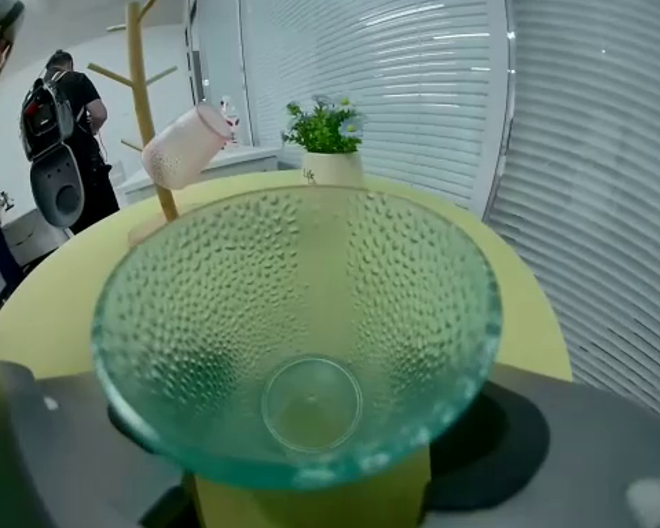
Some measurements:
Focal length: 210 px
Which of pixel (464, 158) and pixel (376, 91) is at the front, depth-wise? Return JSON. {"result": "pixel (464, 158)"}
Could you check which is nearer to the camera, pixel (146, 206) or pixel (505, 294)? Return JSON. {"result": "pixel (505, 294)"}
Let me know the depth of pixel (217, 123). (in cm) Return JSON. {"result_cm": 19.8}
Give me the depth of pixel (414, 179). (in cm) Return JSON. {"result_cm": 45.2}
